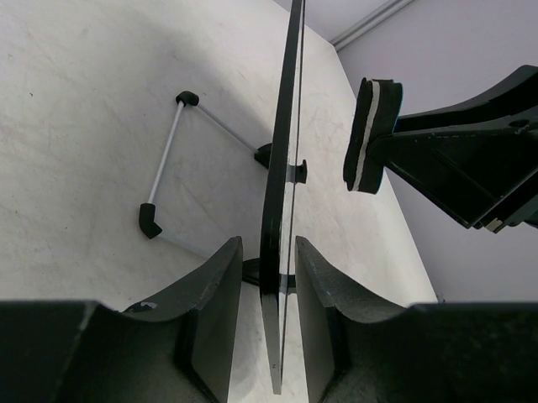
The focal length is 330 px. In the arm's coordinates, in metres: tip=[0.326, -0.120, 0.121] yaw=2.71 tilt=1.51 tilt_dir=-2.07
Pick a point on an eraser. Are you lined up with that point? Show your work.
Eraser: pixel (370, 134)
Where the gripper would land if it went straight down: (136, 298)
Gap right in the picture ≈ 0.046 m
Gap up in the picture ≈ 0.077 m
Picture right, in the arm's axes = (cos(yaw), sin(yaw)) = (cos(2.71), sin(2.71)) = (-0.908, 0.418)
Picture up, in the arm's axes = (-sin(yaw), cos(yaw)) = (-0.418, -0.908)
Move = gap right * picture right + gap up * picture up = 0.046 * (-0.908, 0.418) + 0.077 * (-0.418, -0.908) = (-0.074, -0.051) m
Goal = tip + move = (0.326, -0.120) + (-0.074, -0.051) = (0.252, -0.171) m
Length of the move = sqrt((-0.074)^2 + (-0.051)^2) = 0.090 m
Lined up (within 0.02 m)? 0.090 >= 0.02, so no
